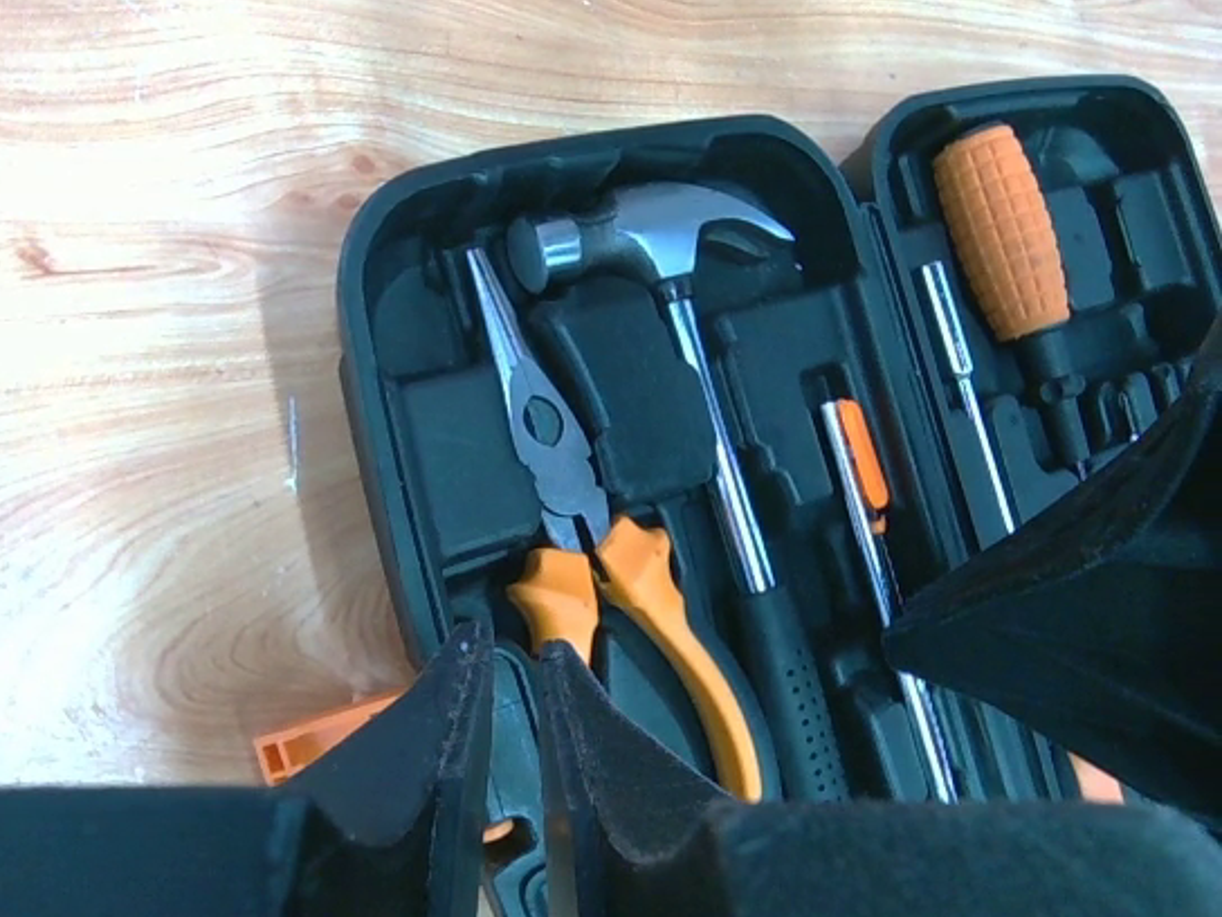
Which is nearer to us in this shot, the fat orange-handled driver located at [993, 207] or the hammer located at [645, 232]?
It looks like the hammer is nearer.

